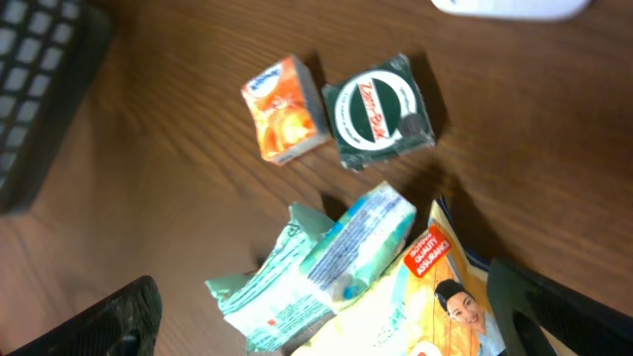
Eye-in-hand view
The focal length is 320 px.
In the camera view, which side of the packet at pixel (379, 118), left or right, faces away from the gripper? right
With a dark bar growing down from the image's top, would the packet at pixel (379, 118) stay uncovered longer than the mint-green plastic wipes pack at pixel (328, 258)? no
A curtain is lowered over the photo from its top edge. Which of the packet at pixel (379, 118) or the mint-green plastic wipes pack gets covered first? the packet
